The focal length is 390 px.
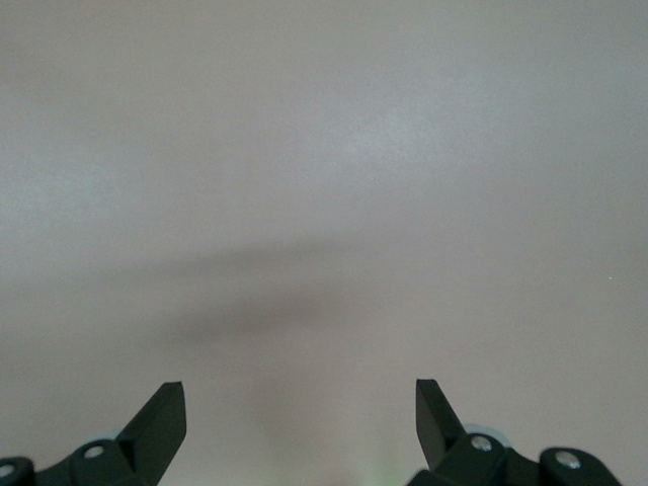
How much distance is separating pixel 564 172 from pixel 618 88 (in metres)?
0.135

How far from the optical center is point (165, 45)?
56.7 cm

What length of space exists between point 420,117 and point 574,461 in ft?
1.769

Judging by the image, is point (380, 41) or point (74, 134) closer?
point (380, 41)

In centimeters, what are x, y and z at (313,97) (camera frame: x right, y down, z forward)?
(-1.9, -21.5, 57.2)

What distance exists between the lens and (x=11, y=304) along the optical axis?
2.091 feet

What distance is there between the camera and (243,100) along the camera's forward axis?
0.576 metres

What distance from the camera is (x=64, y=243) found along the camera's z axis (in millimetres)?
620

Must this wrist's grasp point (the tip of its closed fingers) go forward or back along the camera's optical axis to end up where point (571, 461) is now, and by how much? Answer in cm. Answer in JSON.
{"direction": "back", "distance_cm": 7.0}

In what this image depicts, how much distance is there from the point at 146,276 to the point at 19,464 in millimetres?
566

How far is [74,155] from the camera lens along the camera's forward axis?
0.597m

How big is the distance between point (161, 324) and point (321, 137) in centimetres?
39.5

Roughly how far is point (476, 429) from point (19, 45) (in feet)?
3.017

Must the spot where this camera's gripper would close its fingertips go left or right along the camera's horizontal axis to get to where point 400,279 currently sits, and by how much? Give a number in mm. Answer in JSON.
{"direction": "right", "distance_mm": 126}

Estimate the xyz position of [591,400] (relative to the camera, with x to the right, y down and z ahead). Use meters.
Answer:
(0.434, 0.255, 0.635)

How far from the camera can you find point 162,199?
0.604 meters

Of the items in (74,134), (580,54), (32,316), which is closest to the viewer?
(580,54)

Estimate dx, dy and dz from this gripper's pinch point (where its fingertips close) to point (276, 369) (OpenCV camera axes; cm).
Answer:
(-7.1, 14.5, 48.0)

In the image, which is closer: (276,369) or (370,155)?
(370,155)

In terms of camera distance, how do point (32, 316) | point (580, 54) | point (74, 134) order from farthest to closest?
point (32, 316)
point (74, 134)
point (580, 54)

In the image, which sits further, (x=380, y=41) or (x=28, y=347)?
(x=28, y=347)

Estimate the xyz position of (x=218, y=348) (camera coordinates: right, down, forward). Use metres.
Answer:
(-0.178, 0.171, 0.641)

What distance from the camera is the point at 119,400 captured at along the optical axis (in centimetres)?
66.1

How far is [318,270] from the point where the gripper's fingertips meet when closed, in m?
0.451

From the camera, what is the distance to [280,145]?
585mm

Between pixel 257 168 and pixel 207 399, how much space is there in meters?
0.393

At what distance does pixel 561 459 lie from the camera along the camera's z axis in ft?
0.314
